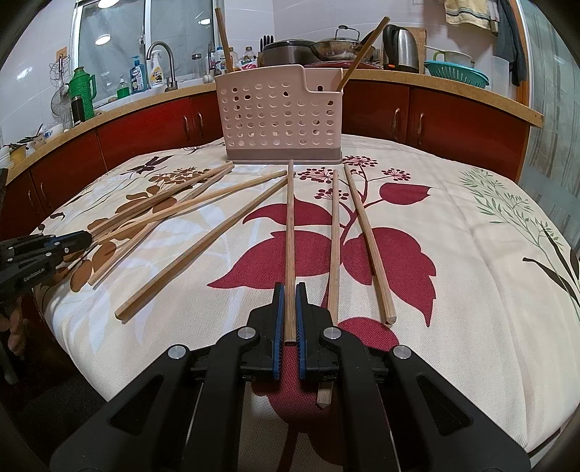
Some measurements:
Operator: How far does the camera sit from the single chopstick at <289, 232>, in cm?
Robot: 17.2
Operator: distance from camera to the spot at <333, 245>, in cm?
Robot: 15.7
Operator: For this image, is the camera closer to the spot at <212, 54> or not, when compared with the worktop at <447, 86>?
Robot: no
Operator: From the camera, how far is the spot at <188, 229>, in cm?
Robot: 19.5
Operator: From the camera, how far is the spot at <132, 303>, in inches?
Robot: 4.6
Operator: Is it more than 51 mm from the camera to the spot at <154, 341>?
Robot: yes
